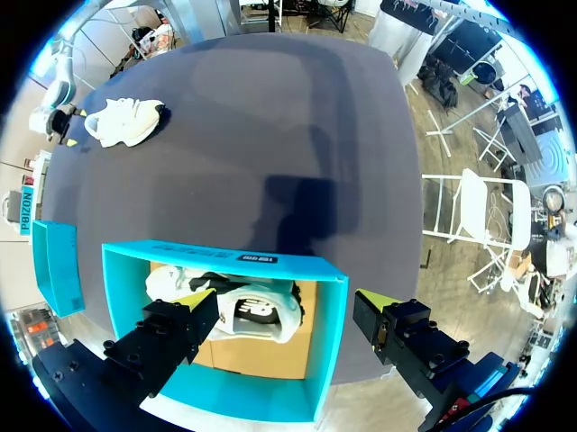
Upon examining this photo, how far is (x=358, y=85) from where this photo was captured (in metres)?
0.36

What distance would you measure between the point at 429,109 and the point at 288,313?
6.618 ft

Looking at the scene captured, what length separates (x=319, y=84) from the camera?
36.1cm

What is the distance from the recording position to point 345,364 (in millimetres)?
329

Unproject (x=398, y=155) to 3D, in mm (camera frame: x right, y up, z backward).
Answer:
(250, 146, -356)

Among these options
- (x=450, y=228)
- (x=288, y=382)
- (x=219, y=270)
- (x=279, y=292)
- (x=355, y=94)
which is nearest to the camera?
(x=219, y=270)

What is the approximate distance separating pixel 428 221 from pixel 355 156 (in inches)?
47.12

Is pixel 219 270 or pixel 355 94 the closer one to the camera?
pixel 219 270

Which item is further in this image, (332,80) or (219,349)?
(332,80)

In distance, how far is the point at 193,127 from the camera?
13.82 inches

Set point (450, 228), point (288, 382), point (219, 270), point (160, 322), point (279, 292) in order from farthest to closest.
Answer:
point (450, 228), point (288, 382), point (279, 292), point (219, 270), point (160, 322)

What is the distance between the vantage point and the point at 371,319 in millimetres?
82

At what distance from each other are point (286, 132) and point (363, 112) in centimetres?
19.0

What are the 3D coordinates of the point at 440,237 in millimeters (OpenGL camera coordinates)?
(1198, -130, -1133)

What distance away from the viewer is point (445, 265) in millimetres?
1134

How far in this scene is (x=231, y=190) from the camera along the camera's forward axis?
346 millimetres

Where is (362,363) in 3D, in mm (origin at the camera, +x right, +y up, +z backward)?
(178, -336, -329)

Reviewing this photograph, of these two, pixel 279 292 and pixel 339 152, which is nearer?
pixel 279 292

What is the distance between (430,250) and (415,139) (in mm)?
1157

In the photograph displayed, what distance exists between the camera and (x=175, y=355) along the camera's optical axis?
0.05 m

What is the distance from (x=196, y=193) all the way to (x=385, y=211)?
1.238 feet

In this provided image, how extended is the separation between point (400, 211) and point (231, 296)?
13.98 inches

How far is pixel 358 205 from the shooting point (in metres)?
0.35
